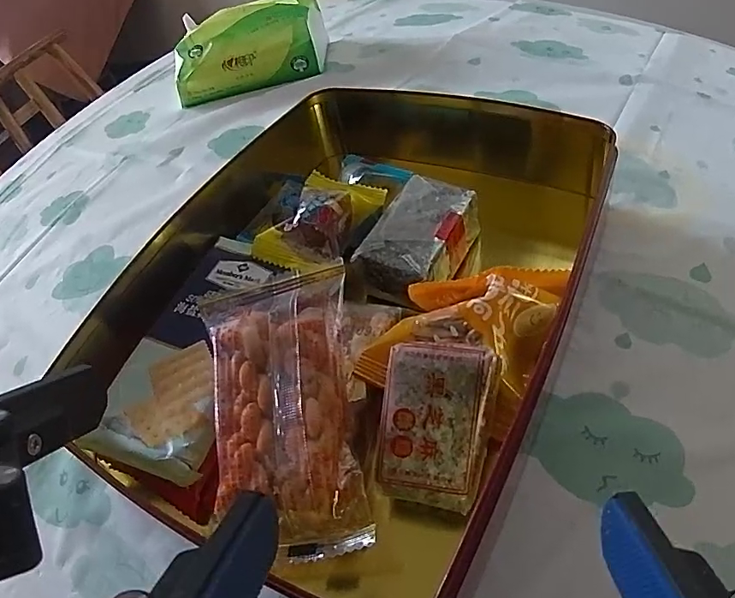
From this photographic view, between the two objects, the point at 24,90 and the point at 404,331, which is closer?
the point at 404,331

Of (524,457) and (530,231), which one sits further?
(530,231)

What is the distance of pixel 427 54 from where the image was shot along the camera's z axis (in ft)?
1.420

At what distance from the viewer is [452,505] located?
15.6cm

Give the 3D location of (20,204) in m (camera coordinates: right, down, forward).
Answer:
(-0.335, -0.098, 0.422)

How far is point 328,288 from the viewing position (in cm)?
19.3

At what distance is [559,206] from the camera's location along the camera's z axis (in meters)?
0.267

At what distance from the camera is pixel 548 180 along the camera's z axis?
0.877ft

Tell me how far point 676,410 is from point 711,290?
72mm

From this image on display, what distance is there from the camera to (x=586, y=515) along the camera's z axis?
0.519 feet

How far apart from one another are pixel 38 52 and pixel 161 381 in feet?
4.124

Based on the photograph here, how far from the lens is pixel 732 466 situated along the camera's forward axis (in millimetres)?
154

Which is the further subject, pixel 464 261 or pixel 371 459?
pixel 464 261

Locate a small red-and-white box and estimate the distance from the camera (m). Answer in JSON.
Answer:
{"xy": [439, 421], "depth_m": 0.158}

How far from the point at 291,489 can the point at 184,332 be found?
90 mm

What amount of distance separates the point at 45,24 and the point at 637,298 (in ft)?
7.368

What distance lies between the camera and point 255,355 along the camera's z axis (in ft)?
0.582

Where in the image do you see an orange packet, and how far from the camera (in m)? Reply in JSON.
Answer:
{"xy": [499, 318], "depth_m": 0.178}

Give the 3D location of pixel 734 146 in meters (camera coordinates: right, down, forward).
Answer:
(0.244, -0.113, 0.285)
